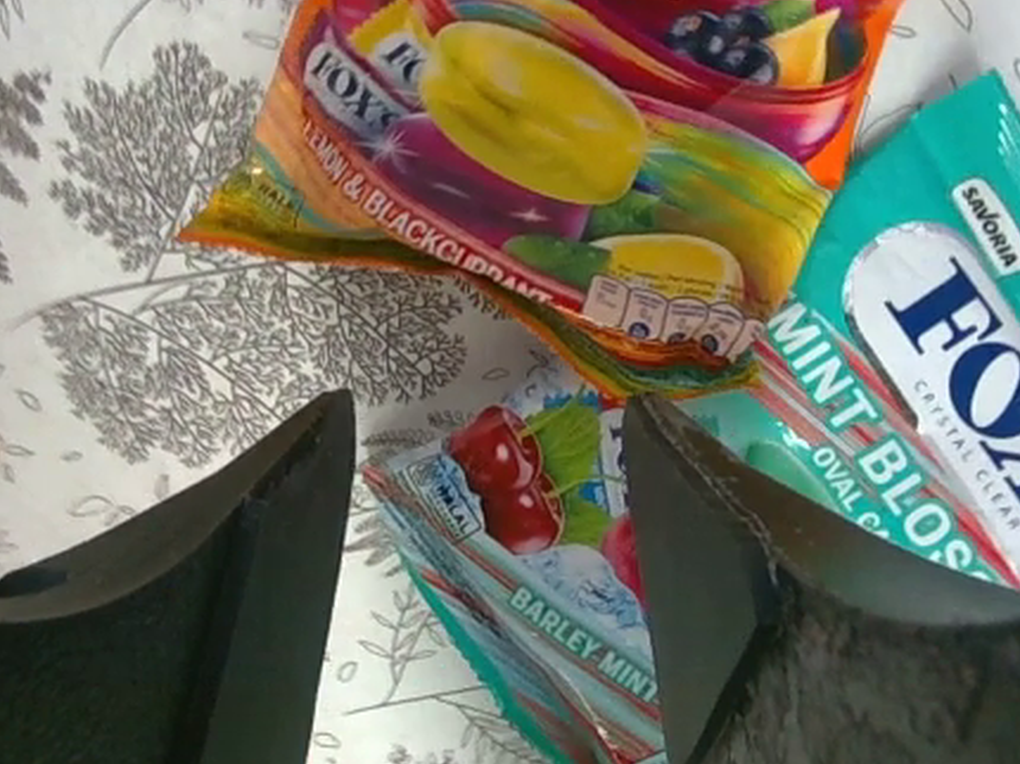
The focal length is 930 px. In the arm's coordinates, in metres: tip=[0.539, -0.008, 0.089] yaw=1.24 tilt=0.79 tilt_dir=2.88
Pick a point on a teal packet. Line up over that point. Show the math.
Teal packet: pixel (954, 390)
Going straight down, the gripper lands at: (514, 343)
Gap right in the picture: about 0.099 m
Gap up in the picture: about -0.007 m
Picture right, in the arm's axes = (cos(yaw), sin(yaw)) = (cos(1.24), sin(1.24)) = (0.325, 0.946)
Picture up, in the arm's axes = (-sin(yaw), cos(yaw)) = (-0.946, 0.325)
Move = gap right * picture right + gap up * picture up = 0.099 * (0.325, 0.946) + (-0.007) * (-0.946, 0.325) = (0.039, 0.091) m
Goal = tip + move = (0.539, -0.008) + (0.039, 0.091) = (0.578, 0.083) m
Length of the move = sqrt(0.039^2 + 0.091^2) = 0.099 m
Lined up already (within 0.02 m)? 0.099 >= 0.02, so no
